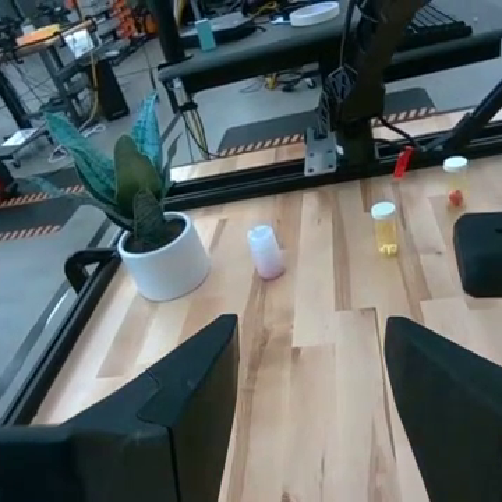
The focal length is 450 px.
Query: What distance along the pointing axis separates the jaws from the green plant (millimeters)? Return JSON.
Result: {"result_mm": 371}
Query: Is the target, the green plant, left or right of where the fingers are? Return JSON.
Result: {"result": "left"}
